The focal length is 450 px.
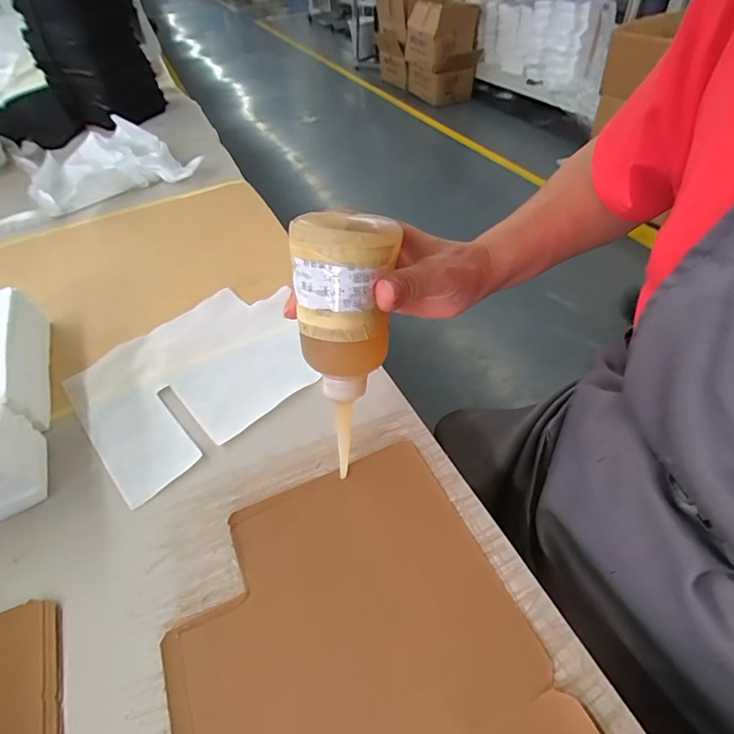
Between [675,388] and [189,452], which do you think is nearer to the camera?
[675,388]

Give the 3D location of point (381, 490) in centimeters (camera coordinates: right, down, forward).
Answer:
(1.0, 8.9, 32.1)

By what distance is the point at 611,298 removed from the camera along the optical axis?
4.965ft

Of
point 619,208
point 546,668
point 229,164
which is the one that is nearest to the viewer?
point 546,668

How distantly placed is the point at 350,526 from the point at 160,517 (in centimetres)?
13.6

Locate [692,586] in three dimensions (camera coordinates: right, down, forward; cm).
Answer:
(16.7, 11.3, 22.9)

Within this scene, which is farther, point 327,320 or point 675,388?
point 327,320

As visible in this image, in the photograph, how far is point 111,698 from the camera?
247mm

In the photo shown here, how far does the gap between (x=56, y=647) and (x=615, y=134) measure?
1.630 feet

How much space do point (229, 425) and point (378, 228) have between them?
211mm

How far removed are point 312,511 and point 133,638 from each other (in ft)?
0.416

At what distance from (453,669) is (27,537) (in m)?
0.297

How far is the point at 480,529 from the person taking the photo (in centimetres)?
29.2

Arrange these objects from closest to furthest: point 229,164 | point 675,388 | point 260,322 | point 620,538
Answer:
point 675,388 → point 620,538 → point 260,322 → point 229,164

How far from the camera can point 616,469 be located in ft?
0.923

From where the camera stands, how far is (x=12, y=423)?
1.091ft

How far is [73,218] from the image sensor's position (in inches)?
24.65

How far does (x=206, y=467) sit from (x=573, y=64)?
104.33 inches

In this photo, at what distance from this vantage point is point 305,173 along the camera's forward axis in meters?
2.504

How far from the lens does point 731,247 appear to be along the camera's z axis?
19.0 centimetres

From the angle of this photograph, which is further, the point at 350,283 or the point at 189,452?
the point at 189,452

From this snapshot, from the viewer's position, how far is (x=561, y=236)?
1.145ft

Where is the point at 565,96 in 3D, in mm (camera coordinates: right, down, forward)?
(971, -1324, 2182)
